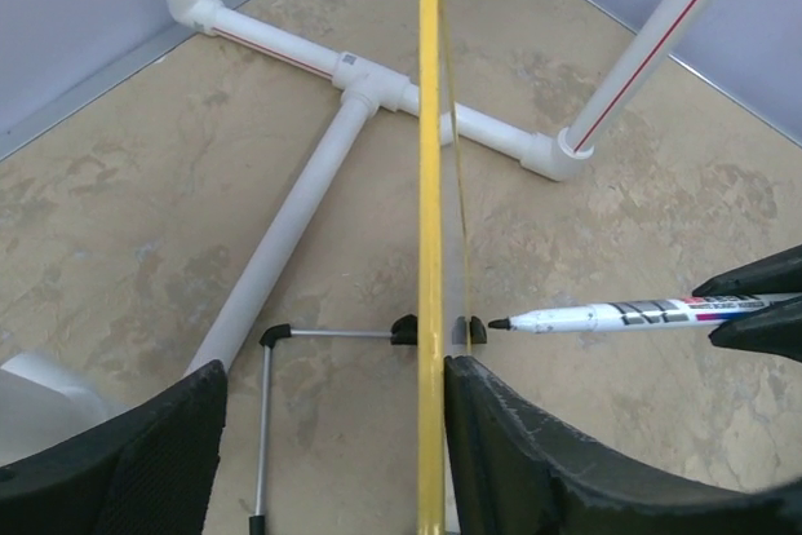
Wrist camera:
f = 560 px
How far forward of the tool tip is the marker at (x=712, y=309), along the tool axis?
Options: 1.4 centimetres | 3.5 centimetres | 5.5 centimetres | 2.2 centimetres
3.5 centimetres
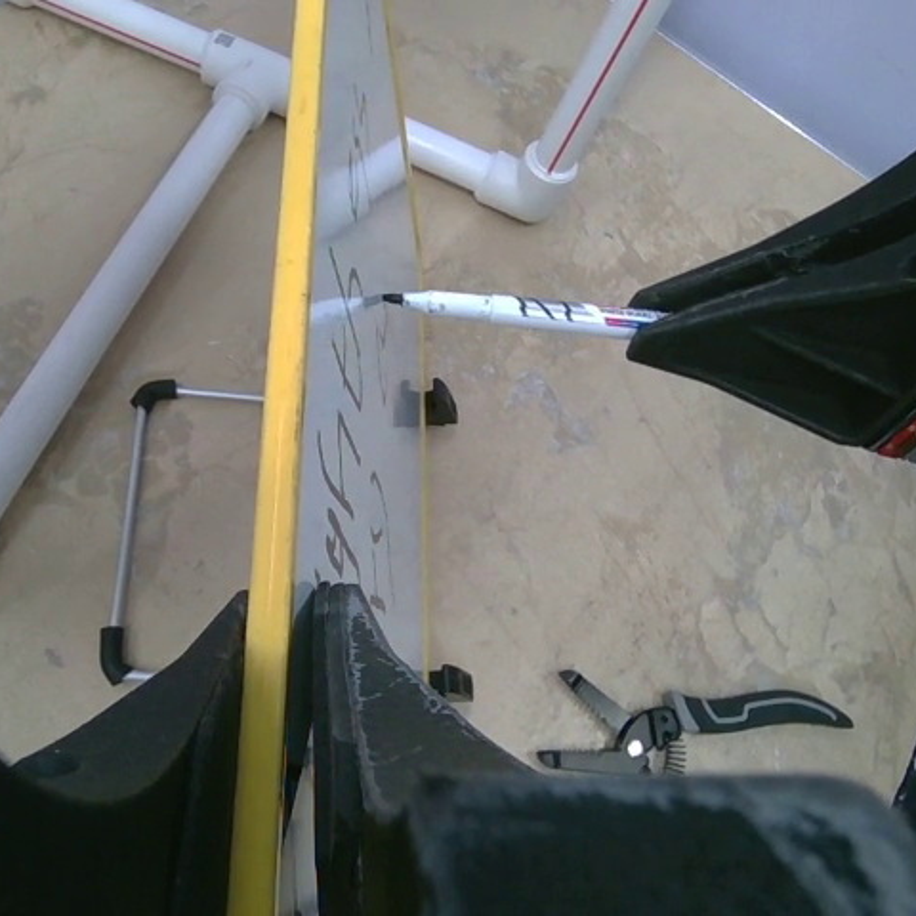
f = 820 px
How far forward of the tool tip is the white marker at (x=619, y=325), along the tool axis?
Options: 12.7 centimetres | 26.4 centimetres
12.7 centimetres
